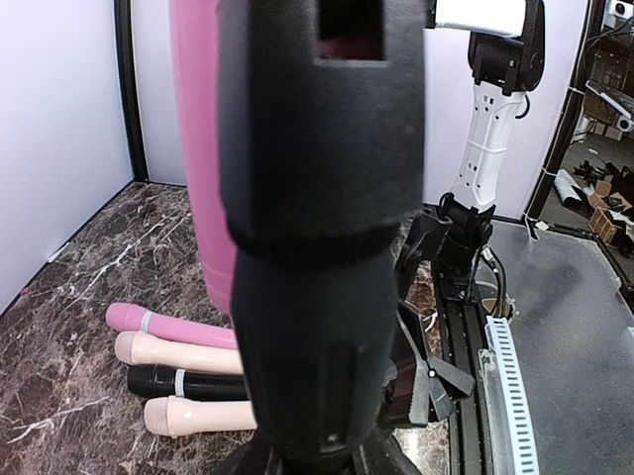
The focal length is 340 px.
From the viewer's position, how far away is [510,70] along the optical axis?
326 mm

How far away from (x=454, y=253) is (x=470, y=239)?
5.3 centimetres

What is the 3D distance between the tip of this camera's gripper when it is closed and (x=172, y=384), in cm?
31.6

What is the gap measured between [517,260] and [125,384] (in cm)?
73.0

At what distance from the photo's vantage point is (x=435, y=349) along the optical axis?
17.59 inches

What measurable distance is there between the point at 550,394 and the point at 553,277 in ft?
0.983

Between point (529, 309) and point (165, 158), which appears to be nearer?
point (529, 309)

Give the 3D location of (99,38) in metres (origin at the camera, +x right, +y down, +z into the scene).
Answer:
(-0.460, -0.441, 0.558)

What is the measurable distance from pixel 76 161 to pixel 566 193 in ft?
11.724

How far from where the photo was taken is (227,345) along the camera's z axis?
40.5 centimetres

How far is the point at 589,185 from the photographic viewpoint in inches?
106.19

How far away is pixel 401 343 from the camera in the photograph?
18.3 cm

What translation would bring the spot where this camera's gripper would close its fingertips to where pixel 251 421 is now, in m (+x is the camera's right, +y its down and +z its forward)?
(-0.066, 0.145, 0.239)

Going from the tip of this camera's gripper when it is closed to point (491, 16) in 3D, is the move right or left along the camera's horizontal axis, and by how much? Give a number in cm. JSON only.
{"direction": "right", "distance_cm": 18.4}

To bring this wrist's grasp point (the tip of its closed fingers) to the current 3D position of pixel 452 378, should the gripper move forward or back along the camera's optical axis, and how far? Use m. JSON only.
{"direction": "forward", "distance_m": 0.080}

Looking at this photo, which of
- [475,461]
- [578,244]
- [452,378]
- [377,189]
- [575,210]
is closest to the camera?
[377,189]

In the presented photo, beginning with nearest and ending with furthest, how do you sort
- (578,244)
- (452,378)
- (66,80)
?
1. (452,378)
2. (66,80)
3. (578,244)

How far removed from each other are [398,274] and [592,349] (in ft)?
1.494

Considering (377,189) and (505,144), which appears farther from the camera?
(505,144)

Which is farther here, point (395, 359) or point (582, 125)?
point (582, 125)

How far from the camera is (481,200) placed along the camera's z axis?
0.458 meters

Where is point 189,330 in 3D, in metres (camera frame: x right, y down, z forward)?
(-0.155, 0.118, 0.413)

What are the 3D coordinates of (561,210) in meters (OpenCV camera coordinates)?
(2.262, -0.256, 2.465)

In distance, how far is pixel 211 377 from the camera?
35.9cm

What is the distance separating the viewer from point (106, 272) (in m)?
0.521

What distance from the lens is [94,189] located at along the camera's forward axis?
672 mm

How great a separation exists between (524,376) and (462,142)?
1.627 ft
